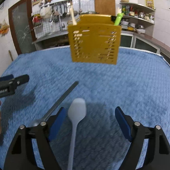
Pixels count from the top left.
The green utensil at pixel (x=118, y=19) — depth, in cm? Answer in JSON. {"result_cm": 17.4}
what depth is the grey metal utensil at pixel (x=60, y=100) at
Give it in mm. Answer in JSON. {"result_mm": 163}
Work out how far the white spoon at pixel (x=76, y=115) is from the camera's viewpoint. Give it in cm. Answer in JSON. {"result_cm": 13.6}
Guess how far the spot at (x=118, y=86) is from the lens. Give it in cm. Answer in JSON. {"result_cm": 18.1}
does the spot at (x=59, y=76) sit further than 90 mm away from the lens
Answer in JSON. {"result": true}
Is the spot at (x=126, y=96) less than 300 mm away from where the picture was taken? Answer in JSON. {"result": true}
